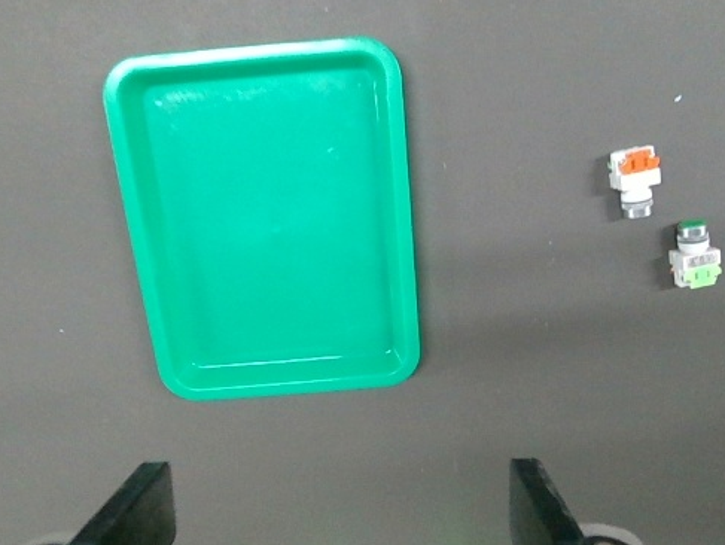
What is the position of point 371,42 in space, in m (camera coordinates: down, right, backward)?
(-0.199, 0.008, -0.501)

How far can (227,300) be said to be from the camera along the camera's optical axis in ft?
1.940

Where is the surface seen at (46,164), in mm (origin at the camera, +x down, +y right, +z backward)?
(-103, -302, -559)

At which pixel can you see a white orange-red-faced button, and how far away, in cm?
(636, 176), 52.5 cm

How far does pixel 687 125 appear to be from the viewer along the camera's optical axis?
1.773ft

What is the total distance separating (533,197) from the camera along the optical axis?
0.560 m

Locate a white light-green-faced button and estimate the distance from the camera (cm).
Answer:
(695, 255), 54.5 cm

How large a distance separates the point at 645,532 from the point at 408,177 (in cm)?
50.7

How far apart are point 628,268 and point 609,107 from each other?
0.162 metres

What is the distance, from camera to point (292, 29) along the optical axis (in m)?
0.524

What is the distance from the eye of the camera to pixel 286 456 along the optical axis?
0.640 metres

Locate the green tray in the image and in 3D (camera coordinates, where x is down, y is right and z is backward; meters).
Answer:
(265,213), at (-0.057, -0.094, -0.567)

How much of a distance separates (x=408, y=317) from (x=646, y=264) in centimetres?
25.0

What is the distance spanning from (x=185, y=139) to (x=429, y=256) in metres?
0.260

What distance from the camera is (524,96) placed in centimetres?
53.6

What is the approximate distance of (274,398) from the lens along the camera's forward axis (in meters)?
0.622

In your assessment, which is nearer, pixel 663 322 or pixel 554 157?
pixel 554 157

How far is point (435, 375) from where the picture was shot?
0.612 metres

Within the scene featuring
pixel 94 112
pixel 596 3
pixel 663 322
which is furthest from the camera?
pixel 663 322

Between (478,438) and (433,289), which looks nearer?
(433,289)
